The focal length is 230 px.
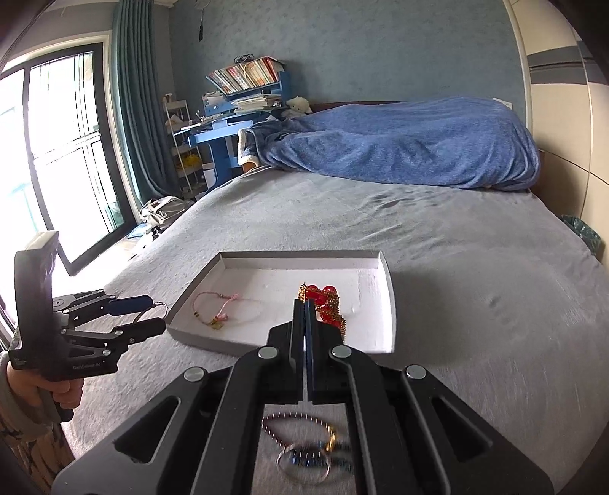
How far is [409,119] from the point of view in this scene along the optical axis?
881 millimetres

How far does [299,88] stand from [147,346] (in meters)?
1.869

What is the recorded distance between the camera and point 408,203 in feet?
1.986

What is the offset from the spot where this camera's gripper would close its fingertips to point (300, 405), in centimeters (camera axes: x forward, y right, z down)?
(7.3, -0.2, 12.2)

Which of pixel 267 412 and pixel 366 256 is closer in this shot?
pixel 267 412

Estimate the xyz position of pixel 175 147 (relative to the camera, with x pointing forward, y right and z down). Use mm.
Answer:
(1840, -1194, -965)

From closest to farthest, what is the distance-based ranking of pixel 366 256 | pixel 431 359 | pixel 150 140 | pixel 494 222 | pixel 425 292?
pixel 431 359 < pixel 425 292 < pixel 366 256 < pixel 494 222 < pixel 150 140

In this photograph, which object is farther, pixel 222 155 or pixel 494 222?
pixel 222 155

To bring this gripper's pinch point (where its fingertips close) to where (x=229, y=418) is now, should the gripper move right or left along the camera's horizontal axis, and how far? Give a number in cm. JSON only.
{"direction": "left", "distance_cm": 2.0}

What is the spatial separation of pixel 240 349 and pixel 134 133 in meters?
2.036

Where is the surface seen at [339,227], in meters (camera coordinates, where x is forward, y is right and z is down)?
(0.529, 0.087, -0.051)

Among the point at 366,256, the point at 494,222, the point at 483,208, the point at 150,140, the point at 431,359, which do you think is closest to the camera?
the point at 431,359

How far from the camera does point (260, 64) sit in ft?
4.312

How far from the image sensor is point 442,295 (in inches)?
11.90

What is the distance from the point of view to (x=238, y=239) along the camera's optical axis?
0.540 metres

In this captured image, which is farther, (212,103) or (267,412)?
(212,103)

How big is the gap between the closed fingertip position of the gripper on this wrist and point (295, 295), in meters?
0.222

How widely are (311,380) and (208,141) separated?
6.303ft

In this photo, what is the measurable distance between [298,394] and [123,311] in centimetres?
23.4

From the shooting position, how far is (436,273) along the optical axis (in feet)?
1.139

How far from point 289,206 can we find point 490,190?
77.4 centimetres

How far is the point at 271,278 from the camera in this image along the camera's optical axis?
1.288 ft

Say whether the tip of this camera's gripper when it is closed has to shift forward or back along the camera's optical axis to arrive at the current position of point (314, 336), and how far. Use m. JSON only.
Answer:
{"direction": "back", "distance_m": 0.039}

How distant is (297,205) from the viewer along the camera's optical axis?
2.218 feet

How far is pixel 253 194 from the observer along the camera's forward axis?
813mm

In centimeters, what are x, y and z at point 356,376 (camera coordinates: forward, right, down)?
(6.5, 1.7, 4.0)

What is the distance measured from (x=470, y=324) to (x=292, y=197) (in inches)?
24.03
